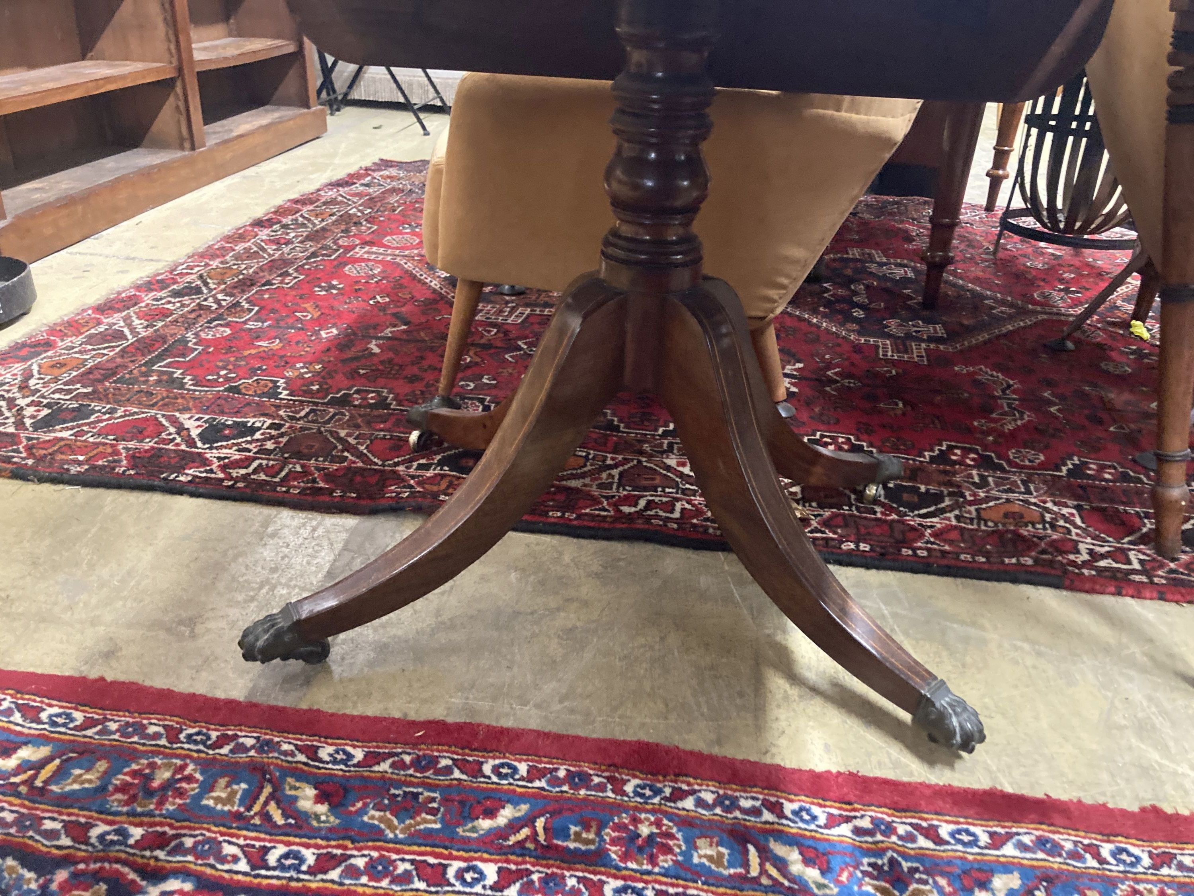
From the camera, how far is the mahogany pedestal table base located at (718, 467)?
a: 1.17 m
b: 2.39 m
a: 1.17 m

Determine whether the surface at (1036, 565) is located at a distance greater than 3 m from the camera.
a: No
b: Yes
a: No

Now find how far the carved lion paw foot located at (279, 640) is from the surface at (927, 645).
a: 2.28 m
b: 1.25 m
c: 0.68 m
c: 0.68 m

